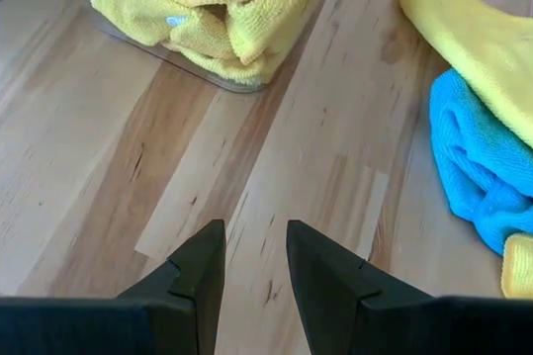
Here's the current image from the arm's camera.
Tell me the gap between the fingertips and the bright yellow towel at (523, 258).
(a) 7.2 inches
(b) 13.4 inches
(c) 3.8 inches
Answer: a
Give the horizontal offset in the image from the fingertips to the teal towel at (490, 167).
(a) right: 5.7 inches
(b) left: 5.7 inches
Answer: a
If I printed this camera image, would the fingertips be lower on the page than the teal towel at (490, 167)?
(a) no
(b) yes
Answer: b
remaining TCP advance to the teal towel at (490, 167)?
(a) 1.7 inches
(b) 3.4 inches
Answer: b
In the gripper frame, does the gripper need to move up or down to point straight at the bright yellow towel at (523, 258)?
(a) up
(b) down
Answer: b
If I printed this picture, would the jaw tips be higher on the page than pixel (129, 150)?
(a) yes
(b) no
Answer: b
